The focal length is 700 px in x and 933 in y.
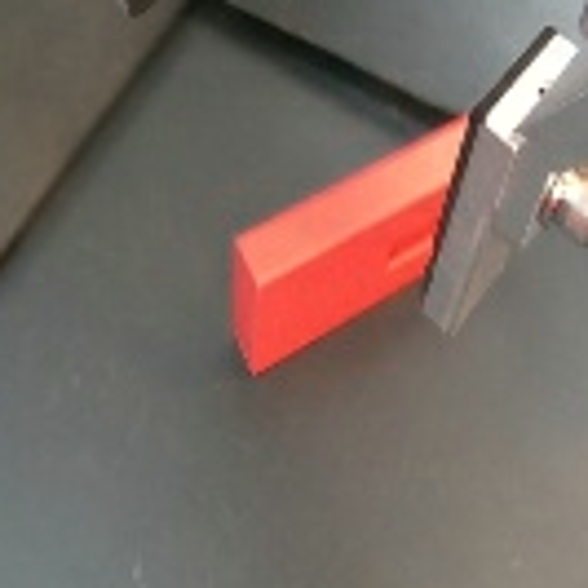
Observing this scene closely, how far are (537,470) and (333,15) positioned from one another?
0.510 ft

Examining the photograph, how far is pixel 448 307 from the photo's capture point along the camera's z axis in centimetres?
12.7

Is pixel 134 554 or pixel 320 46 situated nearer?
pixel 134 554

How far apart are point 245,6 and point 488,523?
7.32 inches

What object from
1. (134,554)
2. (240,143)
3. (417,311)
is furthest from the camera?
(240,143)

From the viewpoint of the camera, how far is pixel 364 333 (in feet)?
0.797

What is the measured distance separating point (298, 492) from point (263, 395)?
2.7 centimetres

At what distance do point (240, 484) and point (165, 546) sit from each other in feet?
0.087

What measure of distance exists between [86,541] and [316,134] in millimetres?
149

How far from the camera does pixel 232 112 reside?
28.4 cm

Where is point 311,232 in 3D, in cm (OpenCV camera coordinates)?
(0.5, -1.4, 20.9)

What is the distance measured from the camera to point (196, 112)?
11.13 inches

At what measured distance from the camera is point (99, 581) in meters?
0.199

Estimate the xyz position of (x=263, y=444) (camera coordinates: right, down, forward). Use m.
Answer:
(-0.010, 0.036, 0.222)

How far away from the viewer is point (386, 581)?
0.679ft

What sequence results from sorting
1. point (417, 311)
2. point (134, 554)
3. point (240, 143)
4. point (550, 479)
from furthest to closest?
point (240, 143) → point (417, 311) → point (550, 479) → point (134, 554)

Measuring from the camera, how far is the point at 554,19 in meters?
0.267

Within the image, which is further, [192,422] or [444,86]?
[444,86]

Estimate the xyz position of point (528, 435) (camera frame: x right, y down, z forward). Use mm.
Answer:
(75, 34, 231)

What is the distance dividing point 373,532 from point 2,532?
11.1cm

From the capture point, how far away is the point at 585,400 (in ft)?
0.785

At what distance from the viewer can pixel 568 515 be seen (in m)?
0.221
